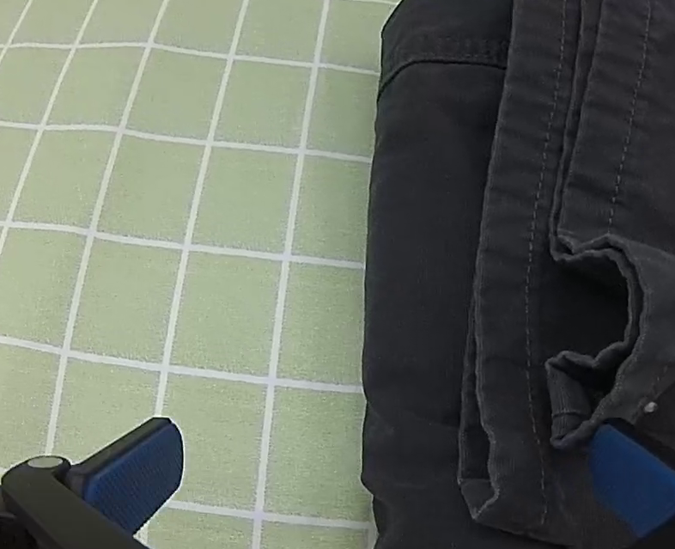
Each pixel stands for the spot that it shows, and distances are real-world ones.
**Question:** Measure the straight-line distance from pixel x=89, y=244 to pixel x=109, y=258.
**Answer:** 1.0 centimetres

**Question:** Measure the straight-line distance from pixel x=633, y=456 to pixel x=215, y=383.
**Answer:** 14.6 centimetres

**Question:** Measure the straight-line distance from pixel x=40, y=482 to pixel x=294, y=64.
**Answer:** 22.4 centimetres

**Question:** quick q: pixel x=133, y=65 farther from cam than pixel x=40, y=482? (yes/no)
**Answer:** Yes

